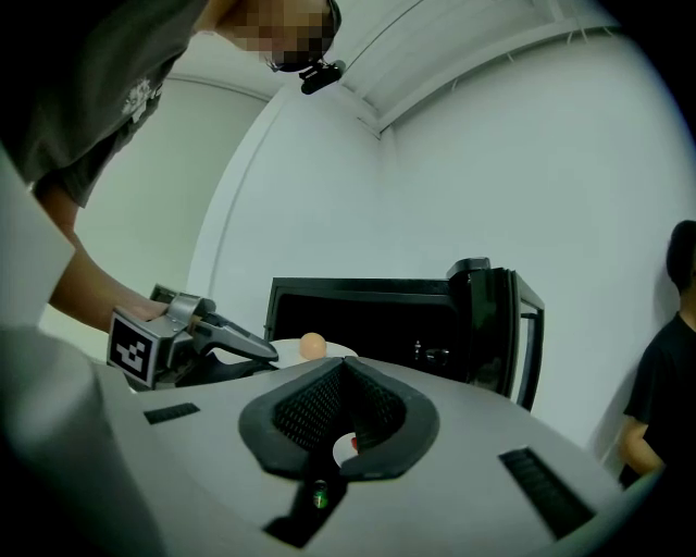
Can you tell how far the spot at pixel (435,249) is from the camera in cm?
Depth: 85 cm.
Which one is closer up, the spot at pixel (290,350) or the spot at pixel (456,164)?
The spot at pixel (290,350), by the look of it.
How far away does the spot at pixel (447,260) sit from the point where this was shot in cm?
It's about 79 cm away.
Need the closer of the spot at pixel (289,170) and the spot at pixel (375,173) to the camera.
The spot at pixel (289,170) is closer to the camera.
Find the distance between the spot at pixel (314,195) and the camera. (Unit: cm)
Looks like 86 cm.
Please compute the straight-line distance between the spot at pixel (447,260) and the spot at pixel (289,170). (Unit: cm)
Straight line: 99 cm.
